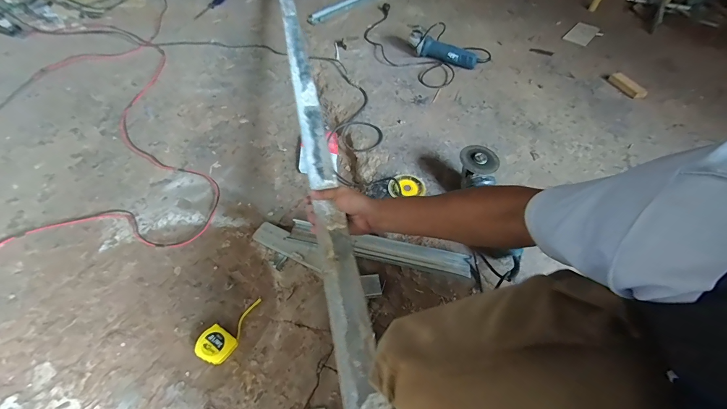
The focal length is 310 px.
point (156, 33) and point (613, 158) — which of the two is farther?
point (156, 33)

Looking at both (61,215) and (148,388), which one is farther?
(61,215)

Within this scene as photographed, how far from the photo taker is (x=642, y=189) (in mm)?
197

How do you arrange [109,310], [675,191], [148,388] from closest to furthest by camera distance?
[675,191], [148,388], [109,310]

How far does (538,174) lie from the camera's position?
34.20 inches

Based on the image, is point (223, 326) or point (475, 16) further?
point (475, 16)

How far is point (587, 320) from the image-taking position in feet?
0.819

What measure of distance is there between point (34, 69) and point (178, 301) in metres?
1.066

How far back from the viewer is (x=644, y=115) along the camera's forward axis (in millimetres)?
1041

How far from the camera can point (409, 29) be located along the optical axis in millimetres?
1197

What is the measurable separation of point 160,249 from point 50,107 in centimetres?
65.8

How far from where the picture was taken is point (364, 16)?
1372 mm

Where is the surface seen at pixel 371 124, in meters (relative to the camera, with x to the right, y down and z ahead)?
(0.025, -0.247, 0.958)

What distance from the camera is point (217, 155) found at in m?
0.886

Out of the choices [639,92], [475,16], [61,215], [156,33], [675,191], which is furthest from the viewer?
[475,16]

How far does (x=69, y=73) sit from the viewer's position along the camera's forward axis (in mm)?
1037

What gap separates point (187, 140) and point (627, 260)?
101.6 centimetres

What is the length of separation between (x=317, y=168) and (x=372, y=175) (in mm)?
271

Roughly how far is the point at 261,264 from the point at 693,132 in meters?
1.376

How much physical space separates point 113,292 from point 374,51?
3.637 feet

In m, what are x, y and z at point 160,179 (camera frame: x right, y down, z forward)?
(-0.540, -0.068, 0.832)

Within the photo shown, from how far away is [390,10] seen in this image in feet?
4.549

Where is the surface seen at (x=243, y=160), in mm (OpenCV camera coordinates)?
(-339, -125, 880)
